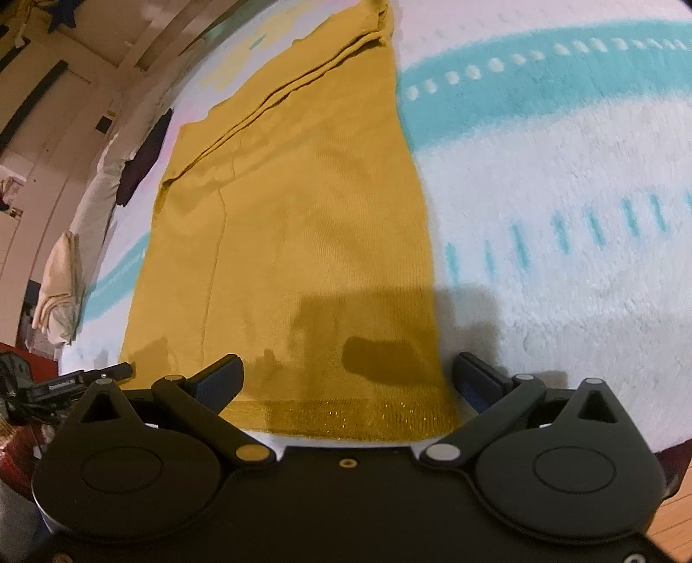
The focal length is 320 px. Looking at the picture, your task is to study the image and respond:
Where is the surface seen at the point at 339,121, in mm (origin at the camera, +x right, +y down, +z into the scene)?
(-8, -123, 220)

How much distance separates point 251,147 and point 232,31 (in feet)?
2.607

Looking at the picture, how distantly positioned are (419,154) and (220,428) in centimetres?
16.7

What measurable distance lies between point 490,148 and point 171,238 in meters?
0.331

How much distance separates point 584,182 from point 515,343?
81 mm

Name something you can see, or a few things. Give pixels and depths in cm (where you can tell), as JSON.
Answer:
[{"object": "dark garment", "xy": [142, 160], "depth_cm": 59.9}, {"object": "beige folded cloth", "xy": [60, 286]}]

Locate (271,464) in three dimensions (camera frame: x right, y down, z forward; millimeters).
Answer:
(-15, 34, 54)

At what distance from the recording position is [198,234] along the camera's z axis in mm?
287

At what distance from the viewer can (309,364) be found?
164 mm

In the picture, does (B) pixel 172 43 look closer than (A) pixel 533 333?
No

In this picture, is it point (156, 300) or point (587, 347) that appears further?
point (156, 300)

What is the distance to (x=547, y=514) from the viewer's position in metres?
0.035

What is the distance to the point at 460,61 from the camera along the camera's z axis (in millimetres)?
178

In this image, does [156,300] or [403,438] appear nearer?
[403,438]

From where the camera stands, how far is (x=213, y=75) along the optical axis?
56.0 centimetres

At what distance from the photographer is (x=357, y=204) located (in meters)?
0.181

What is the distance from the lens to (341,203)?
0.188 metres

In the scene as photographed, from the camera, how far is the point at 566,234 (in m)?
0.114
